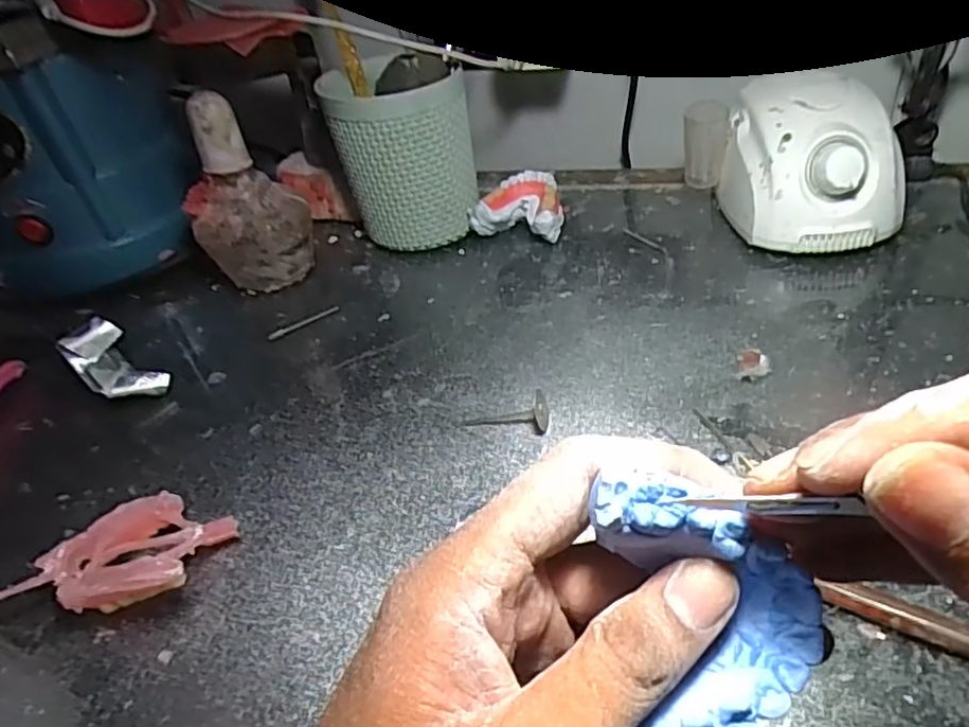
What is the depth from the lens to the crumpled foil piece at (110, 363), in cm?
39.1
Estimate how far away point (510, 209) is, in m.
0.479
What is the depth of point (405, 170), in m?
0.438
